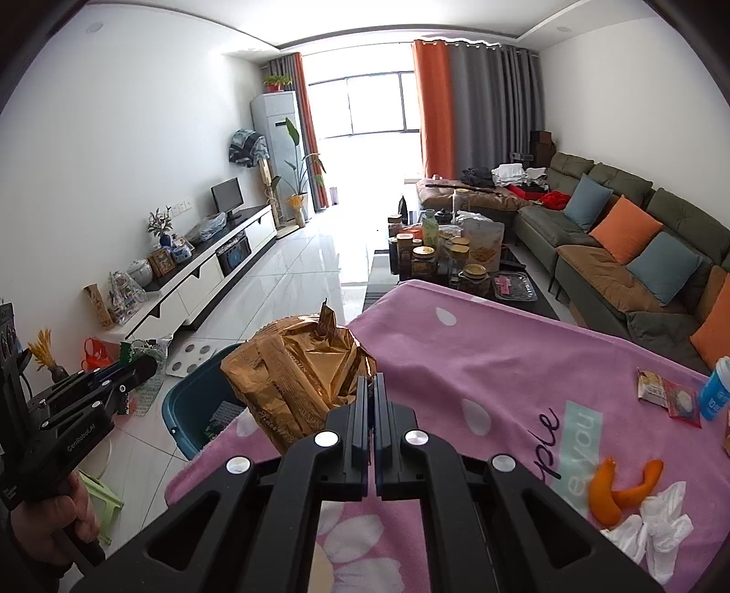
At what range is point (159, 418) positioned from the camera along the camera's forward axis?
1.055 m

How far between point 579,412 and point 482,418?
0.382ft

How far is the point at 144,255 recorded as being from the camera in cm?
149.4

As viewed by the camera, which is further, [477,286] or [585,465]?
[477,286]

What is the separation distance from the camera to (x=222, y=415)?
0.420 meters

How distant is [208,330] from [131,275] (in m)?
0.662

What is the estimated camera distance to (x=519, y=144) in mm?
2685

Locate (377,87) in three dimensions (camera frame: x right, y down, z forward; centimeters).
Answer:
(16.7, -394.0, 363.3)

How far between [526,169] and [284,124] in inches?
114.02

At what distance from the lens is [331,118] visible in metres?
4.013

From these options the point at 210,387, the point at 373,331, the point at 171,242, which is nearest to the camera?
the point at 373,331

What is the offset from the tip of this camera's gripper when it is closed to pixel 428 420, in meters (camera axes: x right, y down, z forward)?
(0.056, 0.061, 0.118)

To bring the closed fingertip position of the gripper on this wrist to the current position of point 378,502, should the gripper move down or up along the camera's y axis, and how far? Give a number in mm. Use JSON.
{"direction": "down", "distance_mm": 111}

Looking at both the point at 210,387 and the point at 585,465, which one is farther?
the point at 210,387

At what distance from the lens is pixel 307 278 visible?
2.086m

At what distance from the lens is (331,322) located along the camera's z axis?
15.8 centimetres

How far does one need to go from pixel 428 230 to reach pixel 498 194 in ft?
5.100

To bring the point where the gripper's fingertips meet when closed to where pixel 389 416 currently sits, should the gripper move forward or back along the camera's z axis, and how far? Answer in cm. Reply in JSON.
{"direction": "back", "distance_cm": 3.6}

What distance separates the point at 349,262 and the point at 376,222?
1016 mm

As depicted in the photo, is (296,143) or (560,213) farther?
(296,143)

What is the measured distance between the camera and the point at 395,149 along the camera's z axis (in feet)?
13.818

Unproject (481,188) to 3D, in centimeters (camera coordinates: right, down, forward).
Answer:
(108.4, -121.7, 232.0)

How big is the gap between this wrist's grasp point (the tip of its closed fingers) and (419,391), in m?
0.152

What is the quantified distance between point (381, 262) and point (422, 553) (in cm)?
117.9

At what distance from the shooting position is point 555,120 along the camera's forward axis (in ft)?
7.155

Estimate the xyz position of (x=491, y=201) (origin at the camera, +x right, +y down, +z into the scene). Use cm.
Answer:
(102.8, -94.6, 202.0)

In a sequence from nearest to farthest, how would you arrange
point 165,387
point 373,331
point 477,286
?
point 373,331, point 477,286, point 165,387
